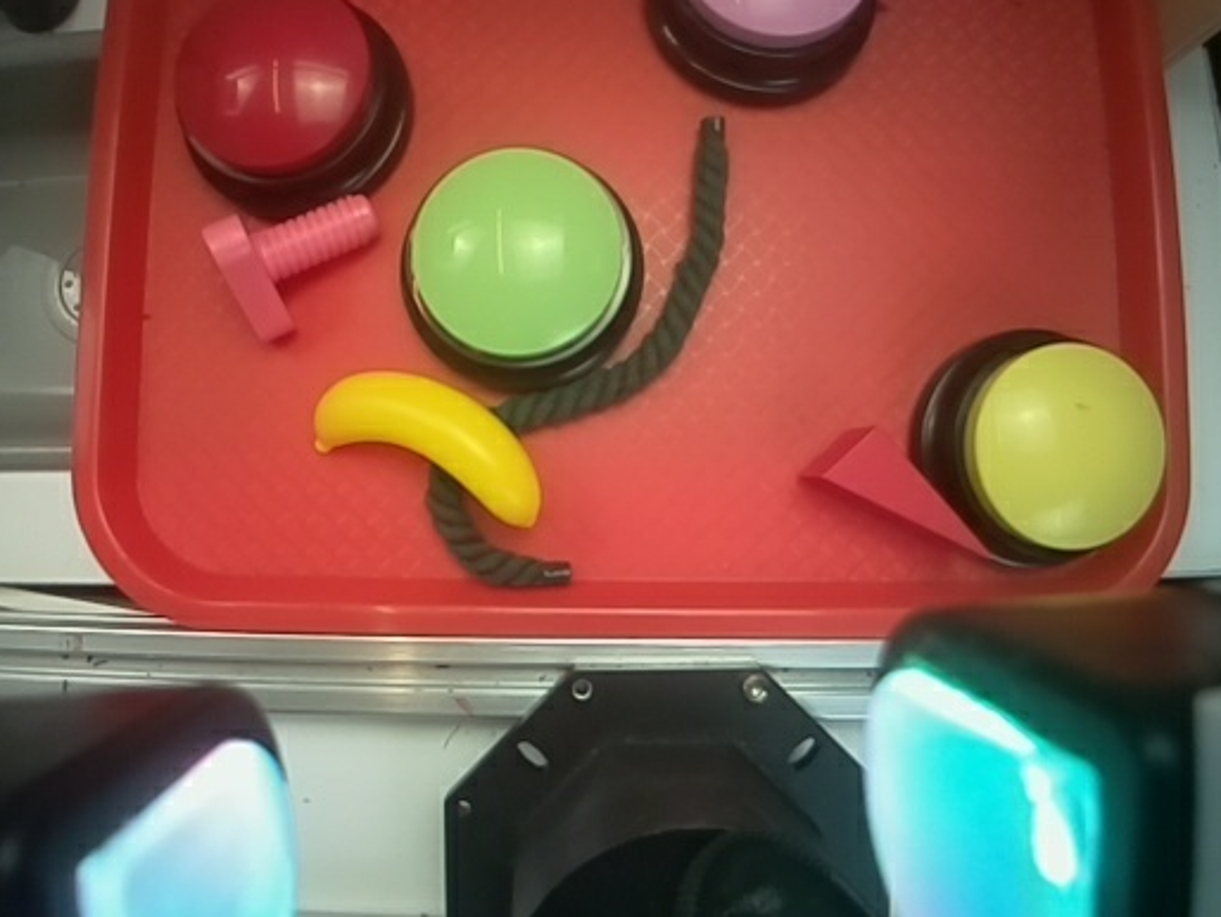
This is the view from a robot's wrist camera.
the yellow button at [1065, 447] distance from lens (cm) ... 25
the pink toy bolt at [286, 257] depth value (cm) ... 27
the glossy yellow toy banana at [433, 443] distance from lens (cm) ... 26
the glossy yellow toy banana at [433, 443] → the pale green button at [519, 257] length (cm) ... 7
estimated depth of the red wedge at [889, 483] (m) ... 0.27
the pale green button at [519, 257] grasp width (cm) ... 7
